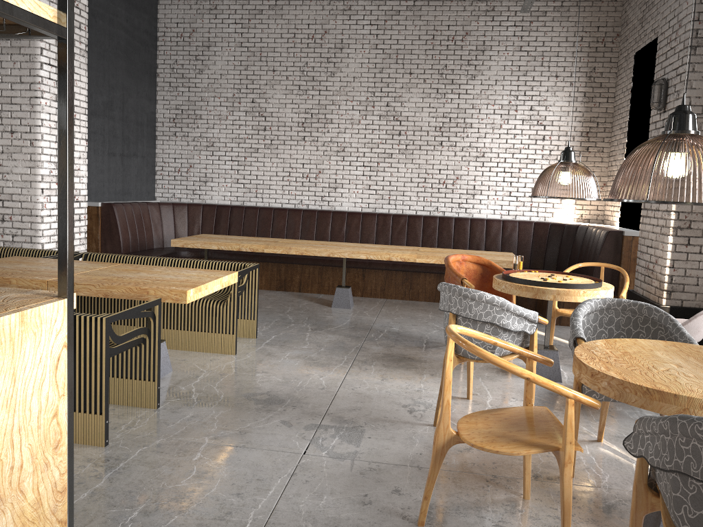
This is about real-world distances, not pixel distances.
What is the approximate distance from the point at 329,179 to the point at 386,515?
271 inches

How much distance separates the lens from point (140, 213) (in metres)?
8.37

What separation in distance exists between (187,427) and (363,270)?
4.85m

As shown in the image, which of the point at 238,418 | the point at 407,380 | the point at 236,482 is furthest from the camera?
the point at 407,380

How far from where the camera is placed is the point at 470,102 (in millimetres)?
8821

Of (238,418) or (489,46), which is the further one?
(489,46)

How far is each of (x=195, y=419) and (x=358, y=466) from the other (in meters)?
1.15

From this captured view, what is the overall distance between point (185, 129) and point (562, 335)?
634cm

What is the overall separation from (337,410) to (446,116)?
5.89m

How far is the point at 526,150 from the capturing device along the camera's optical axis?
8771 mm

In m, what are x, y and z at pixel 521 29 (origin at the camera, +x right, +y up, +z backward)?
(2.41, 3.15, -8.63)

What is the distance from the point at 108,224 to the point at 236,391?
435 cm

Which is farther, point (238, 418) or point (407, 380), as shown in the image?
point (407, 380)

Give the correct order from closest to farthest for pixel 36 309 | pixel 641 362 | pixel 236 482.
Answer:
pixel 36 309, pixel 641 362, pixel 236 482

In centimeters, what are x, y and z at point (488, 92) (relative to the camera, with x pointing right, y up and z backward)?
(197, 228, -878)

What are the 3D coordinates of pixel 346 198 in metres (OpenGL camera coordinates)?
(-0.08, 0.79, -9.22)

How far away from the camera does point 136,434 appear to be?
3529mm

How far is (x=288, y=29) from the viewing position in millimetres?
9117

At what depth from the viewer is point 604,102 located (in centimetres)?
857

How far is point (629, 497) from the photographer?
10.0ft

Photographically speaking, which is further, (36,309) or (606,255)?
(606,255)

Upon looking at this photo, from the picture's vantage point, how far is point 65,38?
6.75ft

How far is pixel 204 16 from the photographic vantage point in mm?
9283
